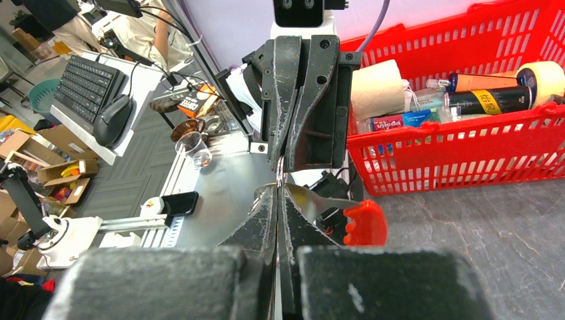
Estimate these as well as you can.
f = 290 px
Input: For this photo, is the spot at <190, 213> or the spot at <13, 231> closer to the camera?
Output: the spot at <190, 213>
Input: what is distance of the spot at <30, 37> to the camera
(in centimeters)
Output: ~441.1cm
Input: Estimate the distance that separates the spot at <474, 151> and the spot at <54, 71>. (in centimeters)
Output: ~542.3cm
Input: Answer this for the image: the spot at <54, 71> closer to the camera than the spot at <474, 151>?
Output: no
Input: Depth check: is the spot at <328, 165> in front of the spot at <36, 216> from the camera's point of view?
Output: yes
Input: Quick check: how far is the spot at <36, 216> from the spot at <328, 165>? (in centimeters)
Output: ~89.6cm
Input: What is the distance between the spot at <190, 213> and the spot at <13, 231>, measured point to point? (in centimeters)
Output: ~222.0cm
